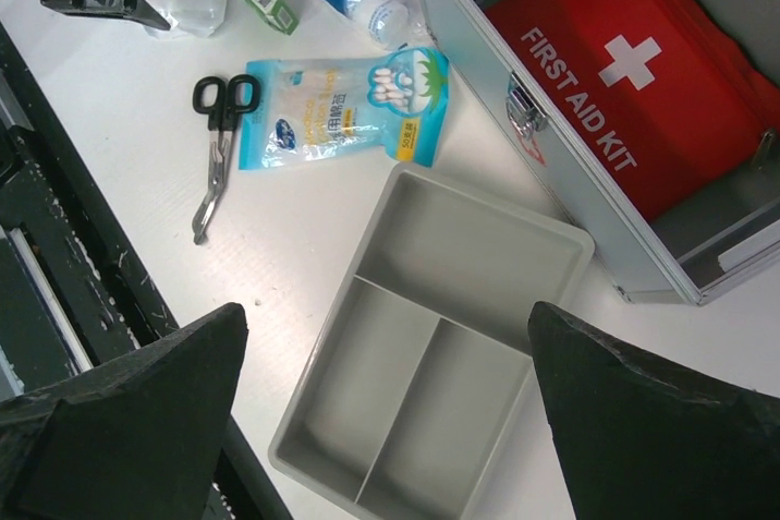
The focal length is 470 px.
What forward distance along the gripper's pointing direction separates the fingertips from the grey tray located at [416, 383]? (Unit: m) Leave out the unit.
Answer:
0.064
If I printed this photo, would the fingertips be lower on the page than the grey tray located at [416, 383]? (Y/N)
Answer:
N
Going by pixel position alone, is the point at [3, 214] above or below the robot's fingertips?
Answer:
above
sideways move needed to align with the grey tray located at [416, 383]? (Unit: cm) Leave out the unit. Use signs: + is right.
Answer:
+1.9
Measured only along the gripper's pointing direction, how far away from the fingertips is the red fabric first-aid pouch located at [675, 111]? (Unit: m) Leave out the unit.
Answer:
0.167
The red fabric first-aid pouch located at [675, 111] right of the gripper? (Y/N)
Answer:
Y
